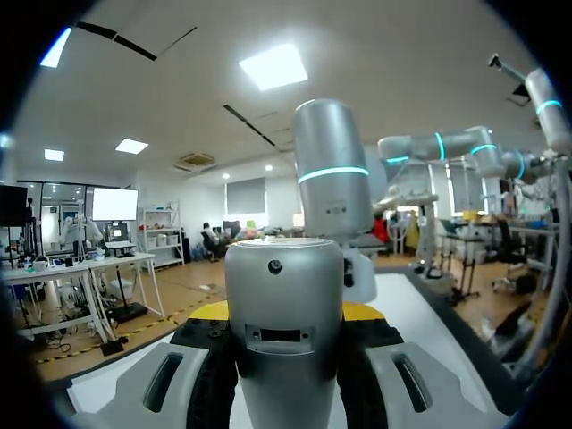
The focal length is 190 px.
The distance from the camera to the spot at (x=416, y=93) is 1.7 m.
The distance from the camera to the spot at (x=244, y=114) is 2.5 m.
The distance from the camera to the spot at (x=211, y=144) is 3.3 m.
The distance from the camera to the spot at (x=432, y=114) is 2.1 m.
The distance from the camera to the spot at (x=189, y=282) is 2.9 m.
The distance from the camera to the spot at (x=191, y=178) is 4.9 m.
The spot at (x=306, y=147) is at a depth of 0.2 m.
The direct distance between the spot at (x=211, y=144) and the spot at (x=191, y=178) works out to 2.1 m.
